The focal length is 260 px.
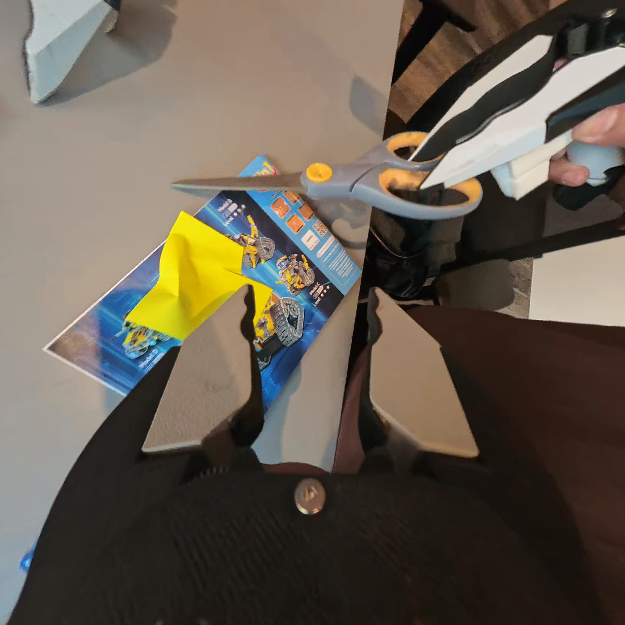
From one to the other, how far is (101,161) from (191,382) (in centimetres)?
16.2

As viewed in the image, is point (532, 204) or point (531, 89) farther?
point (532, 204)

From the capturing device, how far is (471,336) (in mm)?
246

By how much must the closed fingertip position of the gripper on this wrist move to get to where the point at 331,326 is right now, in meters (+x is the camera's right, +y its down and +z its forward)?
(0.017, 0.027, 0.080)

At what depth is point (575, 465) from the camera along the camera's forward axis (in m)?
0.15

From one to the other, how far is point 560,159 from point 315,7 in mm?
249

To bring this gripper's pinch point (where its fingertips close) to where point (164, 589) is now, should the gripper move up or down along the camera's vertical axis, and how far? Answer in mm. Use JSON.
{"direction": "down", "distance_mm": 57}

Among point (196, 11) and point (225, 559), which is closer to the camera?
point (225, 559)

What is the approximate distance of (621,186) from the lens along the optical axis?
0.20 meters

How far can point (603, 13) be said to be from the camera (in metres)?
0.14

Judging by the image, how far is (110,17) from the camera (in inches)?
5.95

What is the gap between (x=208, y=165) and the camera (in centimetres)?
18.6

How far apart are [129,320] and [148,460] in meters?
0.11

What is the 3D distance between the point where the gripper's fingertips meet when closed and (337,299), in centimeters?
8.1

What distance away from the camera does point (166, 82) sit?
6.90 inches

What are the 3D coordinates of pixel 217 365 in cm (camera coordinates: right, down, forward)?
(-3.0, 1.7, 8.3)

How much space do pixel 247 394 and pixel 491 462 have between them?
0.06m

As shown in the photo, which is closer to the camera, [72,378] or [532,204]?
[72,378]

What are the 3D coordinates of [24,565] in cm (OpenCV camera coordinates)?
(-20.0, 17.6, 18.2)

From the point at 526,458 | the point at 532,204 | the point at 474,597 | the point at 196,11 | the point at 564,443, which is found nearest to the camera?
the point at 474,597

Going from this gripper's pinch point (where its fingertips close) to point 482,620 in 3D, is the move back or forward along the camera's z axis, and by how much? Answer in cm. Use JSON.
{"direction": "back", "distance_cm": 11.5}

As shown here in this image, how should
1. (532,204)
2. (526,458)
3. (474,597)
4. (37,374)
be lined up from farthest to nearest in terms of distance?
1. (532,204)
2. (37,374)
3. (526,458)
4. (474,597)

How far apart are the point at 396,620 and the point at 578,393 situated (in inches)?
8.72

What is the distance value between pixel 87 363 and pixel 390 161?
0.22 meters

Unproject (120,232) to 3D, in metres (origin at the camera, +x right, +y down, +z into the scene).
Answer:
(-0.116, -0.048, 0.159)

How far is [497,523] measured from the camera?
4.8cm

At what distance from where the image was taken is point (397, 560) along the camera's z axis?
0.138ft
